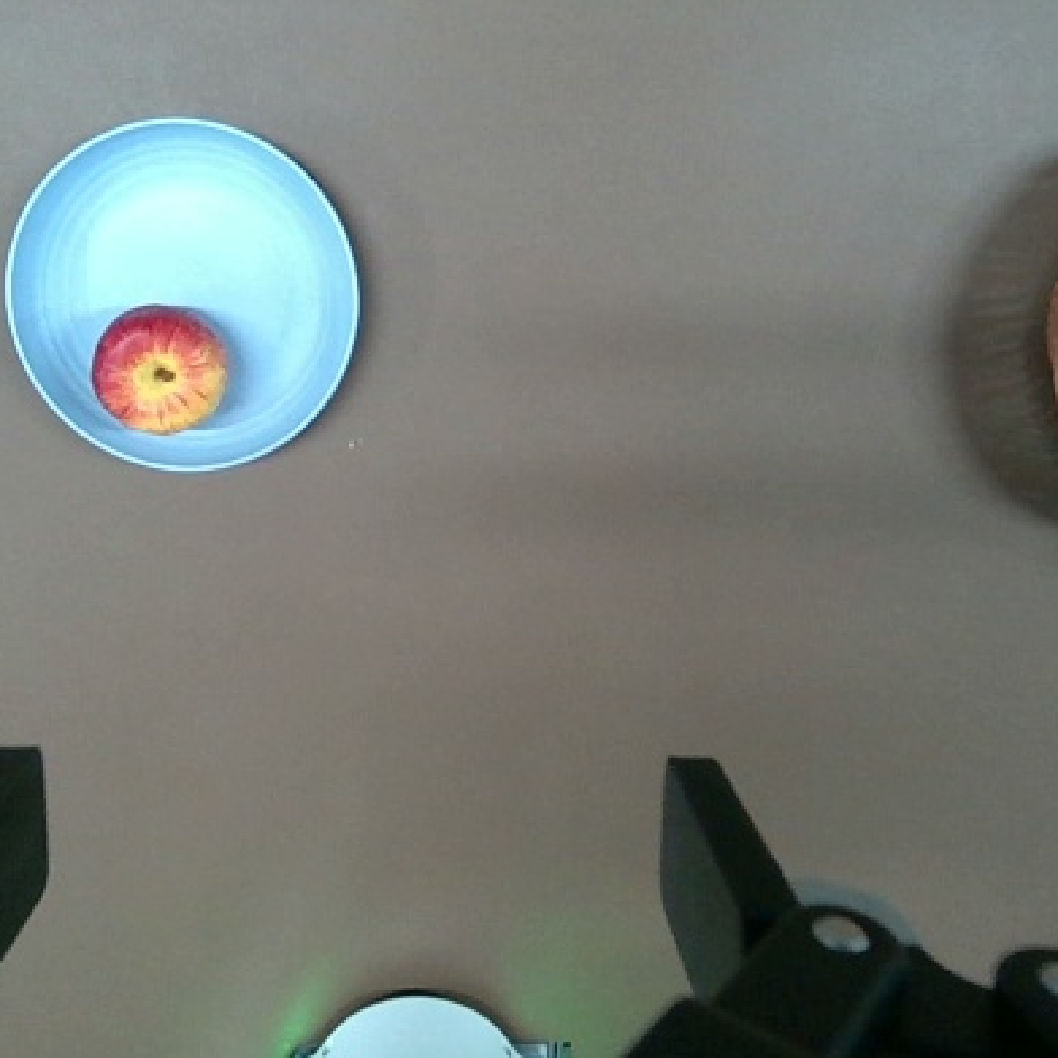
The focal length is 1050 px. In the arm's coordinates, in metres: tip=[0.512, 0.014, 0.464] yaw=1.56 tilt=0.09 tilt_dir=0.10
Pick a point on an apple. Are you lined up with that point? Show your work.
Apple: at (158, 374)
Where the gripper would land: (397, 387)
Error right in the image ≈ -0.128 m
Error up in the image ≈ 0.019 m
Image right, in the arm's axes = (cos(yaw), sin(yaw)) = (cos(1.56), sin(1.56)) = (0.011, 1.000)
Image up, in the arm's axes = (-sin(yaw), cos(yaw)) = (-1.000, 0.011)
Move = error right × image right + error up × image up = -0.128 × (0.011, 1.000) + 0.019 × (-1.000, 0.011) = (-0.020, -0.128) m
Goal = tip + move = (0.512, 0.014) + (-0.020, -0.128) = (0.492, -0.114) m
Length of the move = √((-0.020)² + (-0.128)²) = 0.130 m
Lined up (within 0.02 m)? 0.130 ≥ 0.02, so no
